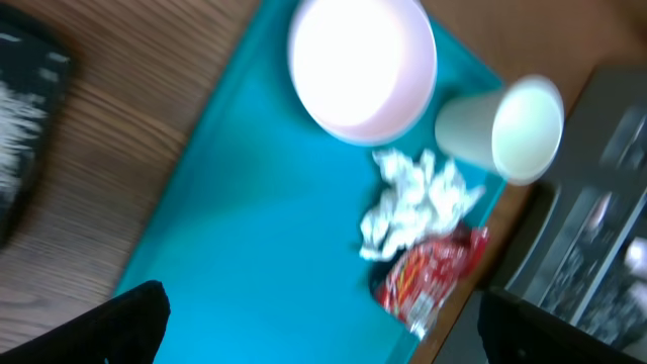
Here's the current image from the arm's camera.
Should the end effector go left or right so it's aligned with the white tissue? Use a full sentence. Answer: The side of the gripper that the white tissue is on is the right.
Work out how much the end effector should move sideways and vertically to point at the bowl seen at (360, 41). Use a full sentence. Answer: The in-plane displacement between the gripper axis and the bowl amounts to 29 mm right and 58 mm up.
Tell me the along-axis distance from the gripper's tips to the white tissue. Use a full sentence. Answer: The axial distance from the jaws to the white tissue is 200 mm.
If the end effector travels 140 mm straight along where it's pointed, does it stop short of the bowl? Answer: Yes.
